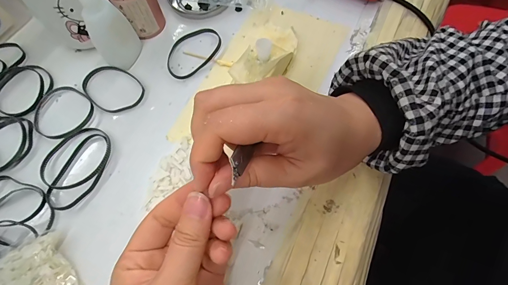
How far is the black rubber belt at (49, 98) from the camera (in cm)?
28.4
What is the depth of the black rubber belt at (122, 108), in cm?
29.6
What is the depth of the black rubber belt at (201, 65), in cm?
31.0
